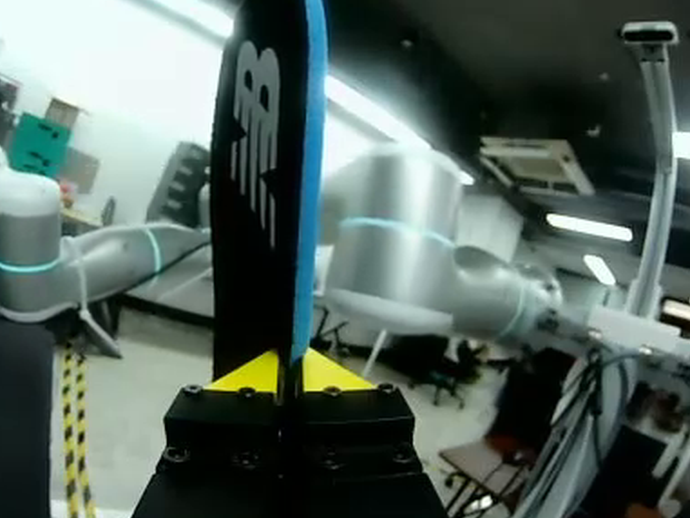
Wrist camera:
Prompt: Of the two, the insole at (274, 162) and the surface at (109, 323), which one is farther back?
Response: The surface at (109, 323)

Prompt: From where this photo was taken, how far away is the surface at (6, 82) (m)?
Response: Around 1.628 meters

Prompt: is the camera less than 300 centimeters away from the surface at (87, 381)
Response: Yes

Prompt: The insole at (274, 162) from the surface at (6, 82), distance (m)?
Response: Around 2.951 meters

